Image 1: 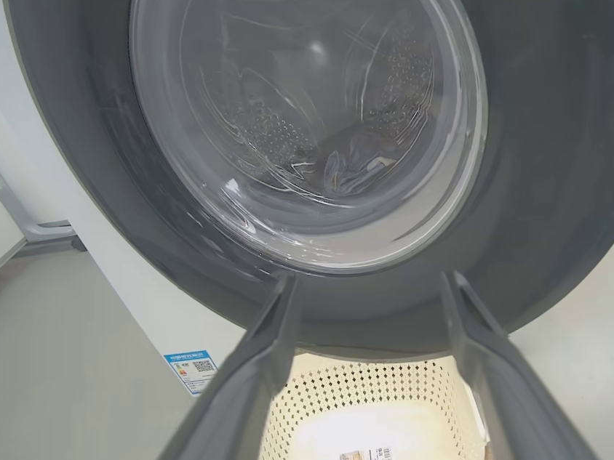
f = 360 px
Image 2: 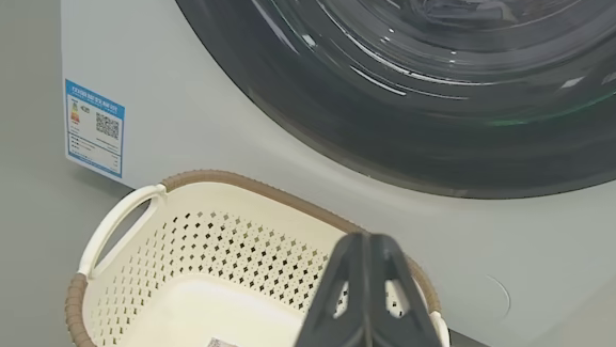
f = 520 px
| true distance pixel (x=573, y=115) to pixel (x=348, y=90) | 18.1 cm |
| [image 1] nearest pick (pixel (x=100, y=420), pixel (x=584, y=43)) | pixel (x=584, y=43) |
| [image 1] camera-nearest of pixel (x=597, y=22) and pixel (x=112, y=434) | pixel (x=597, y=22) |
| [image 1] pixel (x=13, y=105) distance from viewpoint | 35.4 cm |
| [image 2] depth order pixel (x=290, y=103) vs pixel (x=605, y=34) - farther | pixel (x=290, y=103) |
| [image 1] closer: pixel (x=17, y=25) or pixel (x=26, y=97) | pixel (x=17, y=25) |
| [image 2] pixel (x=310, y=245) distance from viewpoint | 53.3 cm |
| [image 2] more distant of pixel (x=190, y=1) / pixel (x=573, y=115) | pixel (x=190, y=1) |
